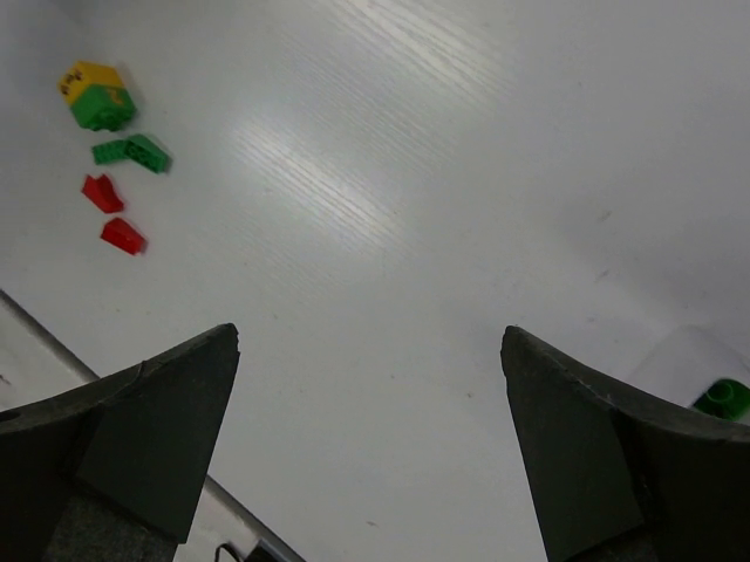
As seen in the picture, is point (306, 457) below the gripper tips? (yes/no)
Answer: Yes.
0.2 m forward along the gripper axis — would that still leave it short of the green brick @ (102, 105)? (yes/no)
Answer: Yes.
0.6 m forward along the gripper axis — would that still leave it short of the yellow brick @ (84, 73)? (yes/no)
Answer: No.
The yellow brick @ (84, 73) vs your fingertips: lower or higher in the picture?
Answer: The yellow brick @ (84, 73) is higher in the picture.
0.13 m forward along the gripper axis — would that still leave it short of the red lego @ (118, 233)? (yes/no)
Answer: Yes.
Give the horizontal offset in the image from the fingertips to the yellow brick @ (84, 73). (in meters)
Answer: For the yellow brick @ (84, 73): 0.221 m to the left.
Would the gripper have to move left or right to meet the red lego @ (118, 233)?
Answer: Hmm, left.
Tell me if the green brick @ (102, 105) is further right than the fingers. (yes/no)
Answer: No.
